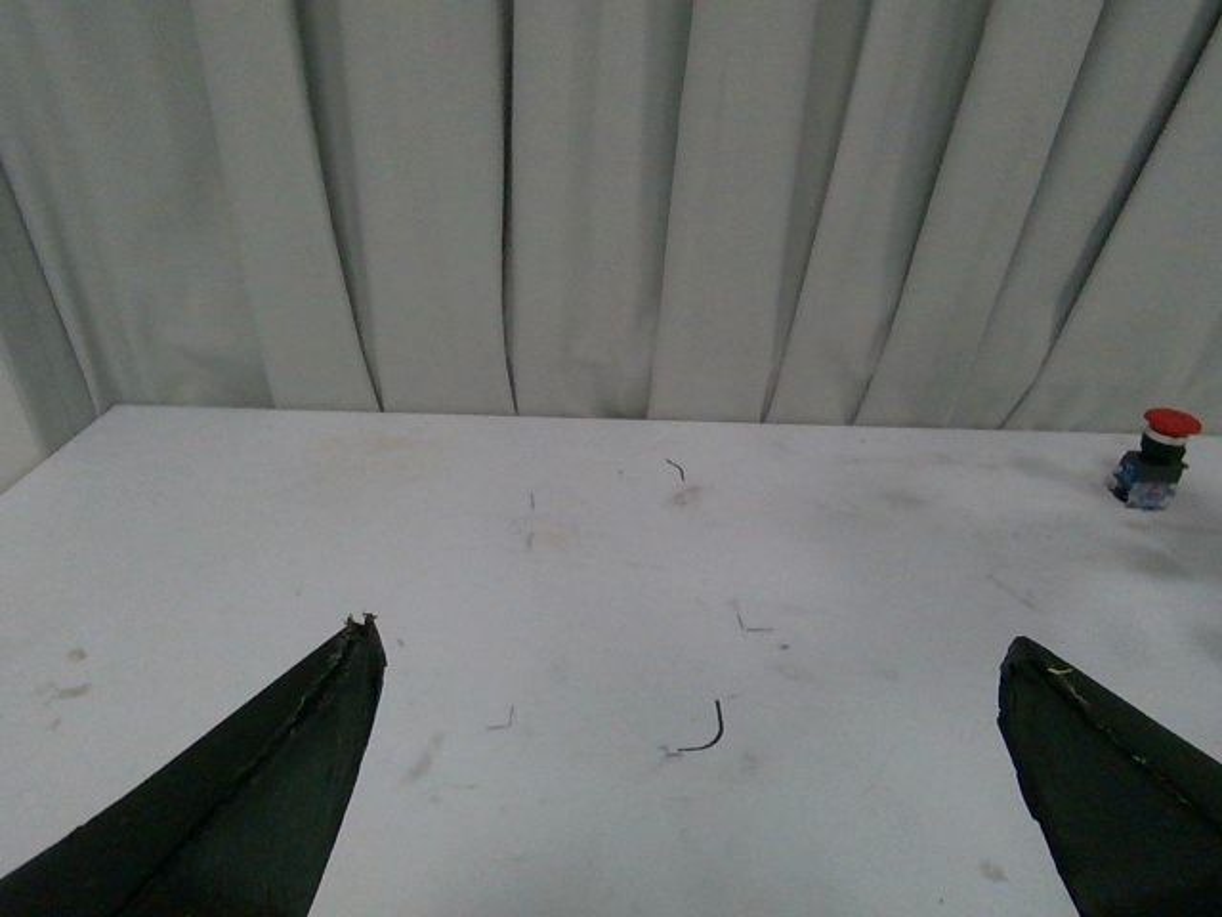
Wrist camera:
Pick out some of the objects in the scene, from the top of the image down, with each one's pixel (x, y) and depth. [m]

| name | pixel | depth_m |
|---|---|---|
| grey curtain | [925, 213] | 0.590 |
| red emergency stop button | [1169, 423] | 0.579 |

